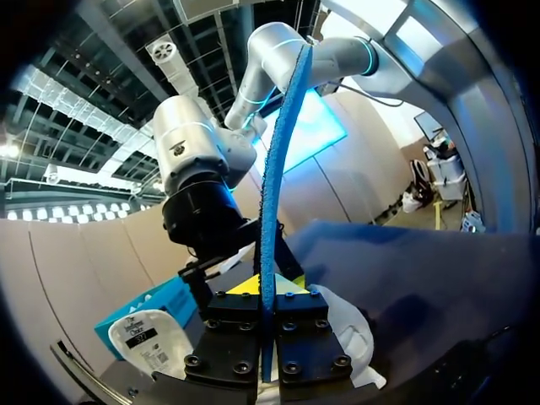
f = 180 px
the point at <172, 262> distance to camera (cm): 225.7
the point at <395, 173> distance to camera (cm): 216.4
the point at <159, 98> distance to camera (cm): 320.3
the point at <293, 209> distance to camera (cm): 208.9
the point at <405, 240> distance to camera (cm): 27.2
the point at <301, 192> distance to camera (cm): 206.8
